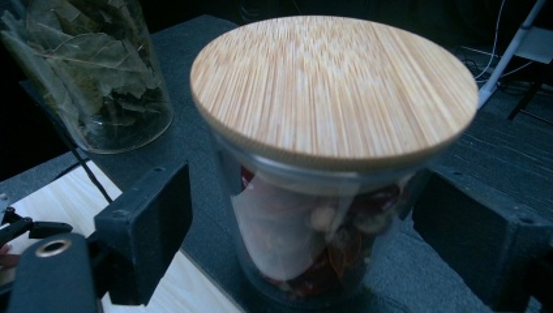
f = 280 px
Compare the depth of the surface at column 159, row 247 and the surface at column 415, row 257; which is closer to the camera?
Looks like the surface at column 159, row 247.

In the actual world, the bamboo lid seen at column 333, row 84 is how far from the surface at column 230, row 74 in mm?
Straight line: 24 millimetres.

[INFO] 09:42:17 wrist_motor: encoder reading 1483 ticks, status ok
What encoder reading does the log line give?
1483 ticks

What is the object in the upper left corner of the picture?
A clear container of dried leaves

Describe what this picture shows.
A clear jar with a round wooden lid stands on a dark surface between two black gripper fingers, with a clear container of dried leaves behind it to the left.

